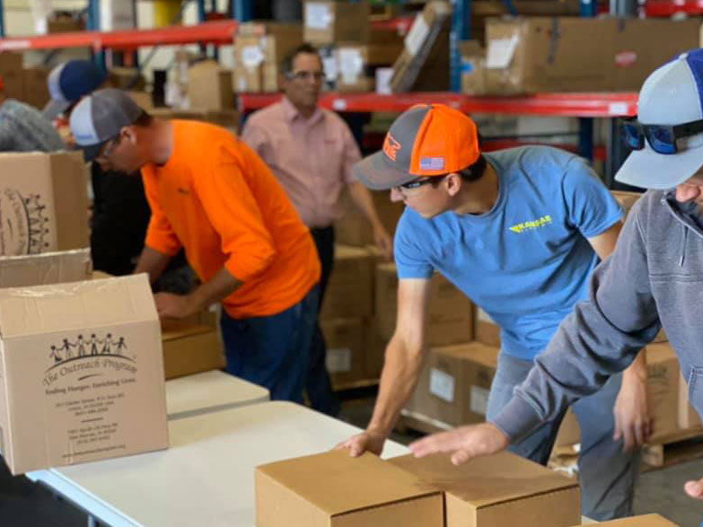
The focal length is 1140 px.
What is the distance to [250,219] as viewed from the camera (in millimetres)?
3098

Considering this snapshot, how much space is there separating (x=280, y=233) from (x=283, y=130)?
1.74 metres

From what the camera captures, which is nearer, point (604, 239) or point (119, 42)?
point (604, 239)

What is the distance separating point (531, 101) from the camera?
4.24 m

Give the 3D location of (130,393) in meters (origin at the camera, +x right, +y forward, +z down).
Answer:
(-0.48, 2.49, 0.28)

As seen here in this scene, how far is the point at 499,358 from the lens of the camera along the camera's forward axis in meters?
2.80

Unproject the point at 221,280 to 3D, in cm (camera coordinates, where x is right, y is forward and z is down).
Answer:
(-36, 313, 5)

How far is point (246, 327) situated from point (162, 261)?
0.39 metres

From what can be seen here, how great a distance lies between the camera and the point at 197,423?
2.75m

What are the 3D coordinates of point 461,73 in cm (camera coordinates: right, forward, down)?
(45, 468, -78)

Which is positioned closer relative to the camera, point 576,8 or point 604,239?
point 604,239

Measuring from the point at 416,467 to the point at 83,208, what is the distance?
1550 millimetres

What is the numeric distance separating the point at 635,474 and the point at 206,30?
4538 millimetres

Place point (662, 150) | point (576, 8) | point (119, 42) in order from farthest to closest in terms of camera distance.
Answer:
point (119, 42)
point (576, 8)
point (662, 150)

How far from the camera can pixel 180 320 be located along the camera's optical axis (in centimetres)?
328

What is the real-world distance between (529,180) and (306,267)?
45.6 inches

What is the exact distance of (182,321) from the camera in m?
3.30

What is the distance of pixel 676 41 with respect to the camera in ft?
15.0

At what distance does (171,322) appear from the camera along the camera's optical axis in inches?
129

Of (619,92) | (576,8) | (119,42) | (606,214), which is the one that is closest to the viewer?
(606,214)

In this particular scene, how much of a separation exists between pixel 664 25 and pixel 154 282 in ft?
7.53

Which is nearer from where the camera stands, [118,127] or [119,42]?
[118,127]

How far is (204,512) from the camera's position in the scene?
7.09ft
